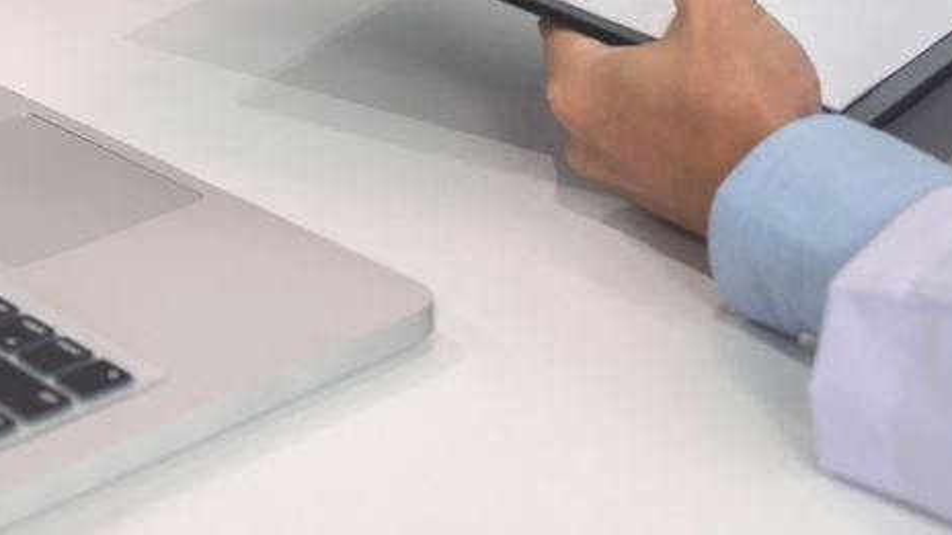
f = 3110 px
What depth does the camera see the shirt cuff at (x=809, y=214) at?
93.1 centimeters
